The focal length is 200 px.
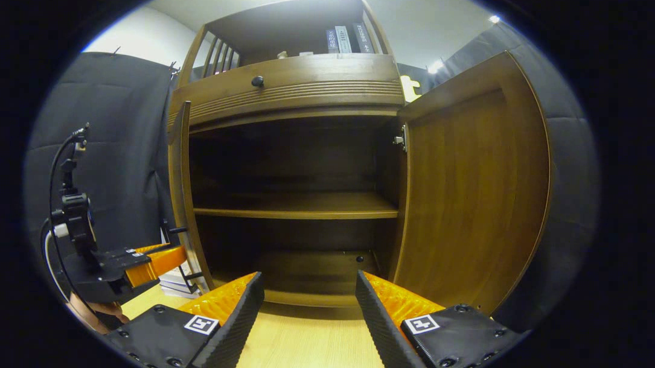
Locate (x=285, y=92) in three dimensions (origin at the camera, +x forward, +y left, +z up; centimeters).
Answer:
(33.7, 7.8, 20.9)

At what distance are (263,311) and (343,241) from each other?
458 millimetres

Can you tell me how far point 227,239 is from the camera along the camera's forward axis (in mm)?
665

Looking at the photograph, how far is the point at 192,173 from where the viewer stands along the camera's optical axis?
0.471 metres

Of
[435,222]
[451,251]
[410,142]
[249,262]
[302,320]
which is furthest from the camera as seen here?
[249,262]

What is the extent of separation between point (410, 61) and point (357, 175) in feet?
3.892

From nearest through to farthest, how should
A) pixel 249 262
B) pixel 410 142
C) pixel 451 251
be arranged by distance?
pixel 451 251 < pixel 410 142 < pixel 249 262

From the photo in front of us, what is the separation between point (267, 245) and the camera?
0.791 metres

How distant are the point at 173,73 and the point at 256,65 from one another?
129.0cm

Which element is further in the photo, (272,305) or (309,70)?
(272,305)

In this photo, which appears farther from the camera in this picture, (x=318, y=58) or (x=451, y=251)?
(x=318, y=58)

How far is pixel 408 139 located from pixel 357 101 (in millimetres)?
120

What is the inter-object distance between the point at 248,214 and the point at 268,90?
29.9cm

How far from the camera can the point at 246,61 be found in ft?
2.287

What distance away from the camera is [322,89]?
0.332m

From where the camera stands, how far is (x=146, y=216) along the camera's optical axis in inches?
30.65

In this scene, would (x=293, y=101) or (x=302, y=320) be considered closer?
(x=293, y=101)

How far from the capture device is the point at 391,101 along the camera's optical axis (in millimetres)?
323

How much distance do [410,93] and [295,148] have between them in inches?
35.43

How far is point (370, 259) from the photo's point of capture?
0.705 meters

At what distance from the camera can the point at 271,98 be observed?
0.339 m

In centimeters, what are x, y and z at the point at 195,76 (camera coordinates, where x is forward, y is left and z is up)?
(79.2, 77.6, 77.2)

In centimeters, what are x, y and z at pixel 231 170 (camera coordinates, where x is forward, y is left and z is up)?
(71.5, 38.8, 6.7)
